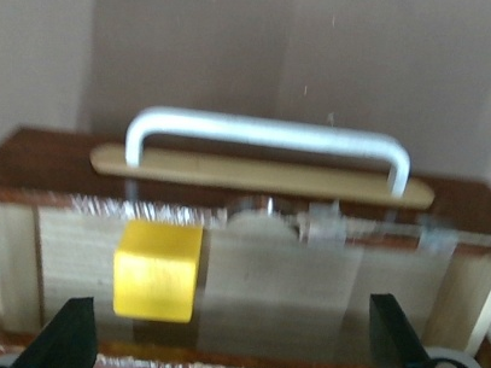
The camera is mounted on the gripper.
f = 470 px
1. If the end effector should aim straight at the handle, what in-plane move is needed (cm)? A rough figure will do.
5 cm left, 6 cm up
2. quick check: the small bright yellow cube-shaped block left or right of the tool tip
Left
